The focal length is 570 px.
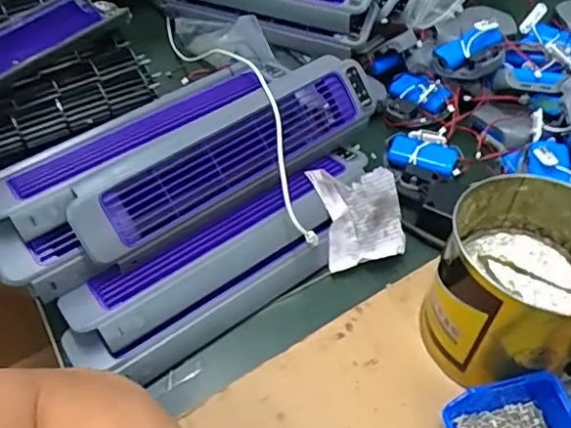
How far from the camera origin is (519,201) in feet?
1.442

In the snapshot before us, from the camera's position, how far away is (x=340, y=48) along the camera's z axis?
0.629 meters

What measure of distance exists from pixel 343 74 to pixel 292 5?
0.485 ft

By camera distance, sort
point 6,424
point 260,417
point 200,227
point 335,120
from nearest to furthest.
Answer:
point 6,424
point 260,417
point 200,227
point 335,120

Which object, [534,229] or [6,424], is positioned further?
[534,229]

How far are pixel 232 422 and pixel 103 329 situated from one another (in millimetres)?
120

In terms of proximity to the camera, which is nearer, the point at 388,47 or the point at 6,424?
the point at 6,424

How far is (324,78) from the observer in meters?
0.513

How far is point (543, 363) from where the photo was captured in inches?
15.47

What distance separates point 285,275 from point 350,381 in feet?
0.348

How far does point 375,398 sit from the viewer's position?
17.11 inches

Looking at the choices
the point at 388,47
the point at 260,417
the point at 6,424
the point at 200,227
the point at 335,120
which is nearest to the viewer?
the point at 6,424

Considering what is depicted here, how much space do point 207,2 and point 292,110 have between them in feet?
0.811

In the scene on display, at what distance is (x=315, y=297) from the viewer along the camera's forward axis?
50.7 centimetres

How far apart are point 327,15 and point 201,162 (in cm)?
24.8

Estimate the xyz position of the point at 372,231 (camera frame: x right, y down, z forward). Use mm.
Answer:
(78, 15, 511)

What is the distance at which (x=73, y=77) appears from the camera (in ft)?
1.899

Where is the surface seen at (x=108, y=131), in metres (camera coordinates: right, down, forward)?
(-0.162, -0.075, 0.516)

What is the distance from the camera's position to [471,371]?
0.428 m

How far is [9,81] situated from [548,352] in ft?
1.692

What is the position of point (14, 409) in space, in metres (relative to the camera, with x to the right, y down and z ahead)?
(-0.132, 0.095, 0.274)

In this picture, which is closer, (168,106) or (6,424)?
(6,424)

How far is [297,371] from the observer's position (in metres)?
0.450
